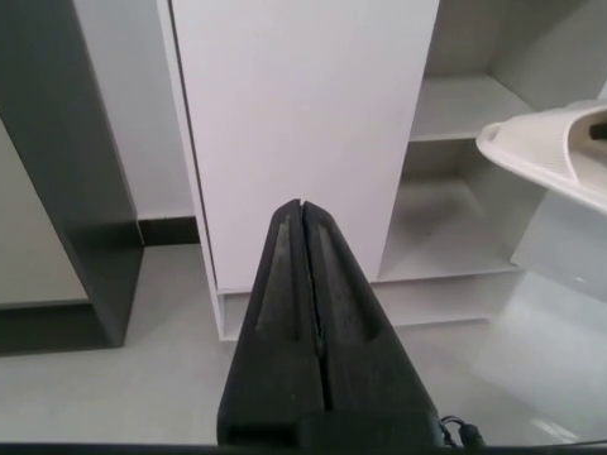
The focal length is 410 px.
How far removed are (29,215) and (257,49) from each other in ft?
1.089

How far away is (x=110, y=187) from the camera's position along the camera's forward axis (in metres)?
0.668

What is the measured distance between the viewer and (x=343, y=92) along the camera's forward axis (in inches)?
16.85

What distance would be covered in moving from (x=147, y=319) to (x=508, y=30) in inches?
29.55

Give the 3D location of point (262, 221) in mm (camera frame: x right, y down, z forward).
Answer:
(-53, -7, 522)

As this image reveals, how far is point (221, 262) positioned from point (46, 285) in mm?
247

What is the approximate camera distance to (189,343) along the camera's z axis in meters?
0.675

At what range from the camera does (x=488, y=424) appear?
0.613m

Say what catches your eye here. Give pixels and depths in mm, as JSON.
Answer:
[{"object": "cream slippers", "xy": [573, 139], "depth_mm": 369}]

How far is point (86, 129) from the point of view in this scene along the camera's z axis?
1.912ft

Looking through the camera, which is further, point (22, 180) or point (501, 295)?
point (501, 295)

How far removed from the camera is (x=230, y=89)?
1.337 ft

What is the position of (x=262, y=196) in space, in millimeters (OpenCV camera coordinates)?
(-50, -37, 496)

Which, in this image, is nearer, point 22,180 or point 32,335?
point 22,180

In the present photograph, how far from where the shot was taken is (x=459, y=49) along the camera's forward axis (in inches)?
27.47

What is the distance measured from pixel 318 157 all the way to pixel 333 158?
0.059 feet

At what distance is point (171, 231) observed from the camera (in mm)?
827

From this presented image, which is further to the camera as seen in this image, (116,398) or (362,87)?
(116,398)
